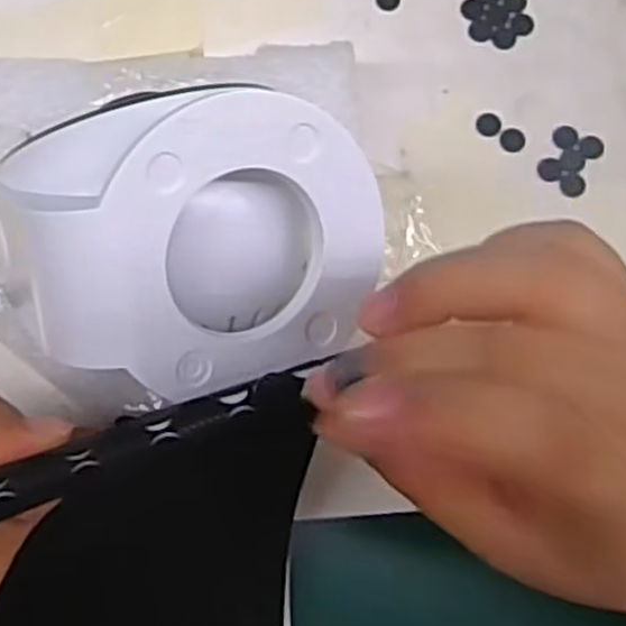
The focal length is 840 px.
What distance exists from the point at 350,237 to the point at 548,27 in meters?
0.191

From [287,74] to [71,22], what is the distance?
105mm

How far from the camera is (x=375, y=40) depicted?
36.1 cm

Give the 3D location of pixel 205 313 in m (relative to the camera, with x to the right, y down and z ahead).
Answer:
(-0.031, 0.000, 0.244)

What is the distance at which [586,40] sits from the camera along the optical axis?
14.70 inches

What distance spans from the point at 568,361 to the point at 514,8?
24.1 centimetres

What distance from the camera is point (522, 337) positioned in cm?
18.1

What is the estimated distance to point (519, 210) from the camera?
0.358m

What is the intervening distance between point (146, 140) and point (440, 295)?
79mm

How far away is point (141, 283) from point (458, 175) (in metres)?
0.186

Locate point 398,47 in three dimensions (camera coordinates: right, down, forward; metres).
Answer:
(0.036, -0.114, 0.362)

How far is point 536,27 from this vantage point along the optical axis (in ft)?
1.223

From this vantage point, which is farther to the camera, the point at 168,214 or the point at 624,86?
the point at 624,86

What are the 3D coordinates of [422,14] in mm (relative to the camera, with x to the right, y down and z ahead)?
(47, -130, 366)

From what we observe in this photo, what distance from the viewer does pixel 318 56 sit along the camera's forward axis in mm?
317

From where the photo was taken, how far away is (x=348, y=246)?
24.0 centimetres

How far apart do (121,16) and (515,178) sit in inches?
7.06

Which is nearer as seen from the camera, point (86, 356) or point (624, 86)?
point (86, 356)

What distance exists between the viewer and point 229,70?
1.015ft

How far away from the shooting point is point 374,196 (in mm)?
239

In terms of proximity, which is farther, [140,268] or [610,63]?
[610,63]
